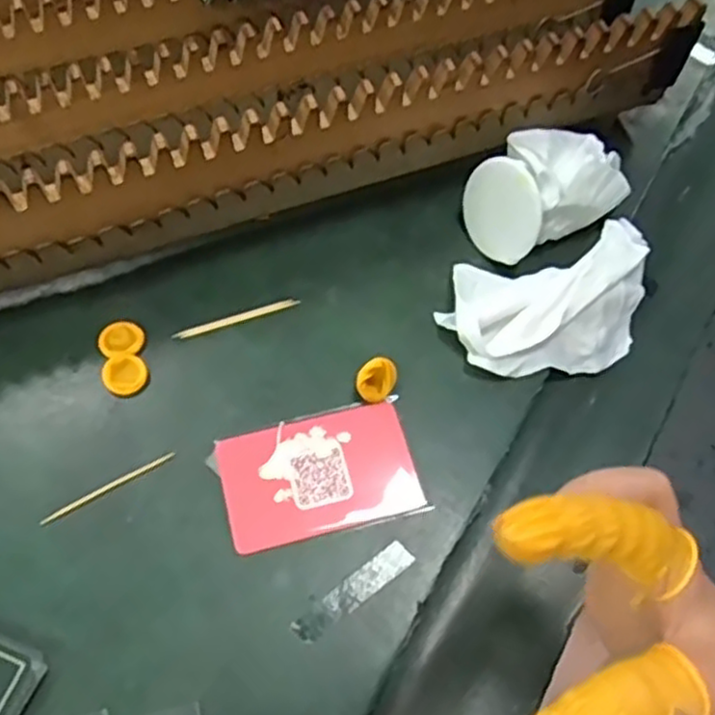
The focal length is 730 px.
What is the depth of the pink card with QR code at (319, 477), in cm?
33.5
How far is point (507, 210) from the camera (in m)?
0.380
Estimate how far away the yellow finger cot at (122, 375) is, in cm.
35.1
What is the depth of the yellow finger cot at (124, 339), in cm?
36.1
